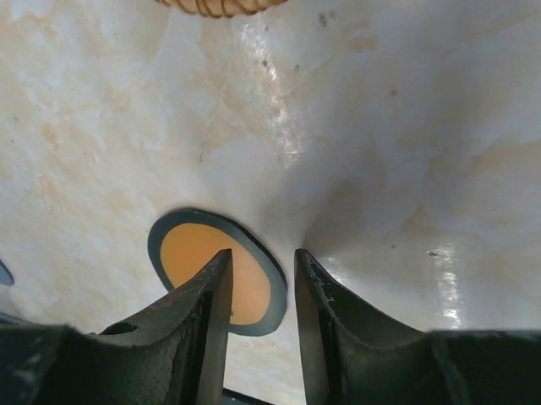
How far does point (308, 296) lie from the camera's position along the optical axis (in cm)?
10.3

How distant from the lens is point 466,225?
11.0 cm

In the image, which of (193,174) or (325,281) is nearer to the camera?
(325,281)

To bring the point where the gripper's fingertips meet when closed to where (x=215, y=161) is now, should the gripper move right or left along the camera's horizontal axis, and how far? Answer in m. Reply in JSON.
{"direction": "left", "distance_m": 0.019}

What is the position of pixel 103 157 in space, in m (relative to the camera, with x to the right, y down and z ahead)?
(-0.081, -0.022, 0.177)

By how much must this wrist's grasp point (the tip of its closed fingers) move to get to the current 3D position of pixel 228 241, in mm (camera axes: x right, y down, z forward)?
(-16, -4, 18)

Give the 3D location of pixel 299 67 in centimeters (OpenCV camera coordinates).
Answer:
(0.8, -4.0, 10.7)

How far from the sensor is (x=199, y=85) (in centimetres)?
12.7

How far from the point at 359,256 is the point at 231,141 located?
0.211 ft

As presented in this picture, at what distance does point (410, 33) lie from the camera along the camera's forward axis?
0.089 meters

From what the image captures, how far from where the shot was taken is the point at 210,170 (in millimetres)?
148

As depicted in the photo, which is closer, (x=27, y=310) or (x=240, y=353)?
(x=240, y=353)

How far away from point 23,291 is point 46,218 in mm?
188

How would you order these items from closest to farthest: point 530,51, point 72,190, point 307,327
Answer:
1. point 530,51
2. point 307,327
3. point 72,190

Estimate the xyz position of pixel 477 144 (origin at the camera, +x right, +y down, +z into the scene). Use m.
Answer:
(0.055, -0.015, 0.096)

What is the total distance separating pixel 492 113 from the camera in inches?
3.55

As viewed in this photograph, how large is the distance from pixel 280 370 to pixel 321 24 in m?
0.190

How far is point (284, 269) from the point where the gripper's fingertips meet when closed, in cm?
1.8

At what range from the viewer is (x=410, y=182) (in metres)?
0.111

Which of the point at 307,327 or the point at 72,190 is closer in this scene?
the point at 307,327

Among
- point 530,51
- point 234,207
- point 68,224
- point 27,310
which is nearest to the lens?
point 530,51

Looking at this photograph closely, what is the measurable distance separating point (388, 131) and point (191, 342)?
7.7 centimetres

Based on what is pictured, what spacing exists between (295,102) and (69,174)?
0.485 ft

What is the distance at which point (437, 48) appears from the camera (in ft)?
0.288

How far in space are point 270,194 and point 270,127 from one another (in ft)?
0.091

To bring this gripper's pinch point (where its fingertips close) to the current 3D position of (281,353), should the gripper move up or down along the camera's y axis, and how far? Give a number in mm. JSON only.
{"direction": "down", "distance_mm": 64}

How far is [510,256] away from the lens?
0.357ft
